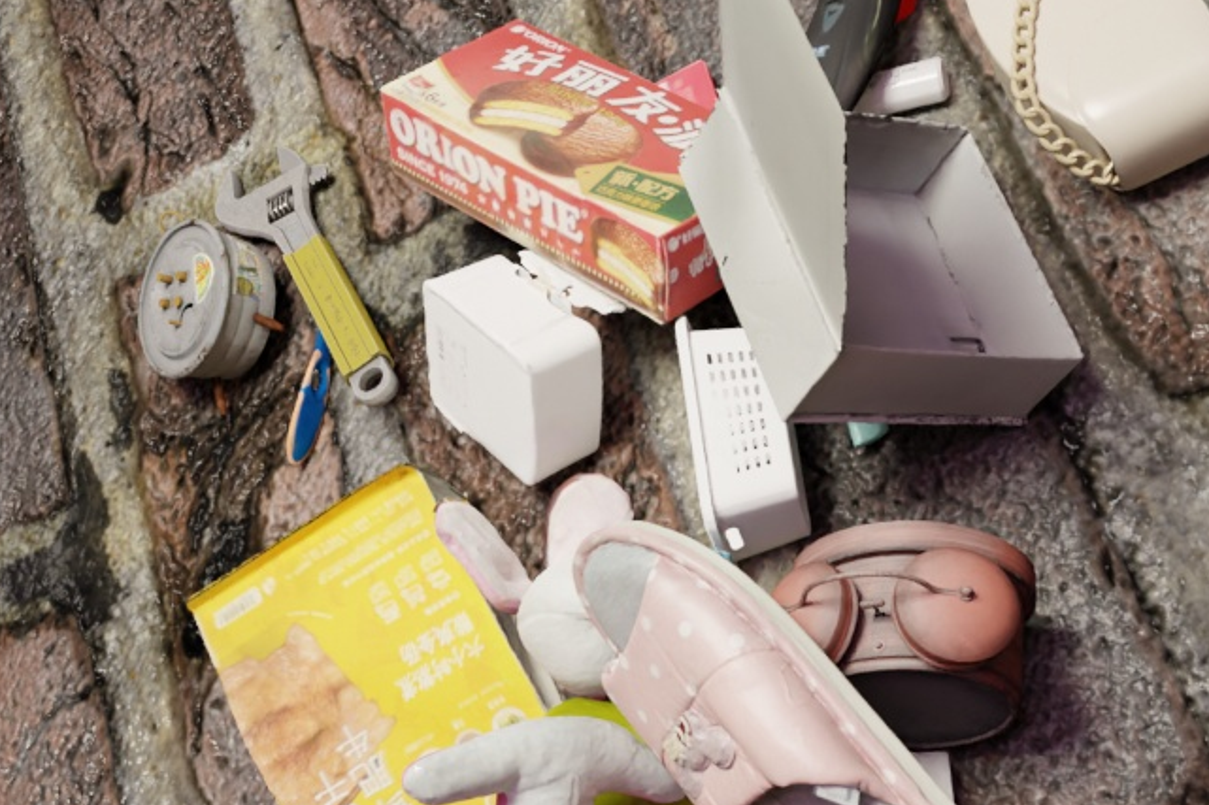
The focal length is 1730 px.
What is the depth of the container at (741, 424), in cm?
93.2
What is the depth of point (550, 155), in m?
0.959
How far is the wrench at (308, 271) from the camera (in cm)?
112.5
